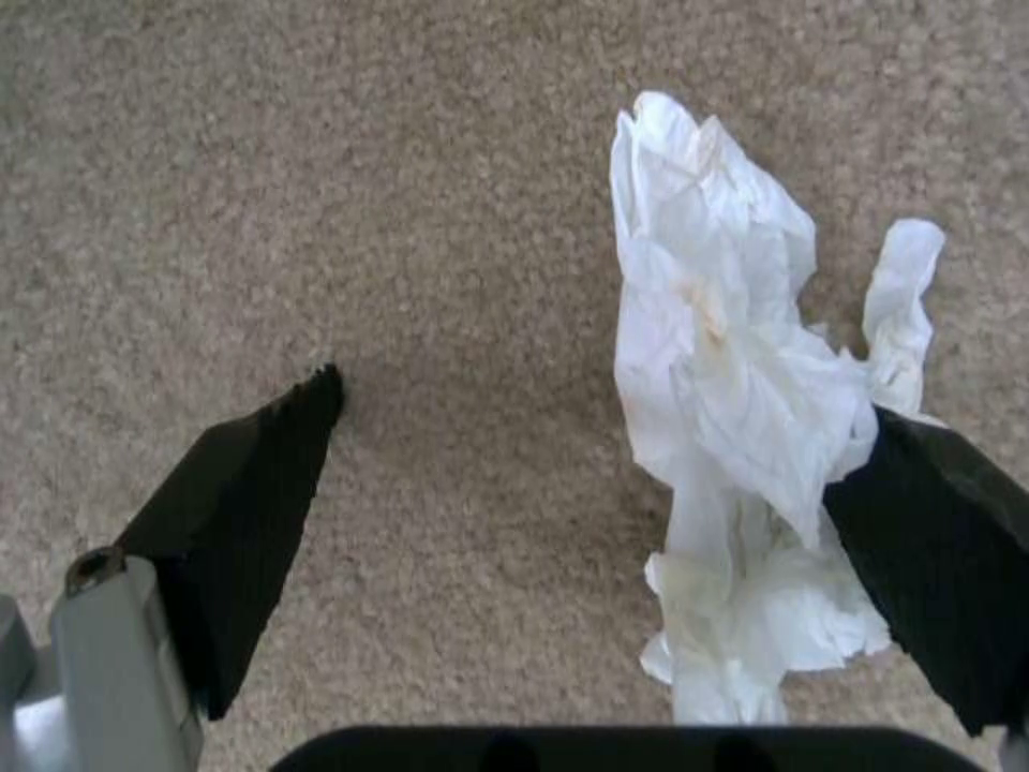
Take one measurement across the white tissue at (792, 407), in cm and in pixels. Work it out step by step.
True size: about 6.4 cm
Endpoints: (624, 407), (916, 407)
Apparent size = 916 - 624 = 292 px
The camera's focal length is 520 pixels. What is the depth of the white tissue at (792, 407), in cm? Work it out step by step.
Distance = focal length * true size / apparent size = 520 * 6.4 / 292 = 11.4 cm
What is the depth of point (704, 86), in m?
0.116
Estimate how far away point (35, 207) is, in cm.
12.4
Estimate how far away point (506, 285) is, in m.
0.120
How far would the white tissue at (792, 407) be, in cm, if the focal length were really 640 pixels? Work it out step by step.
Distance = focal length * true size / apparent size = 640 * 6.4 / 292 = 14.0 cm
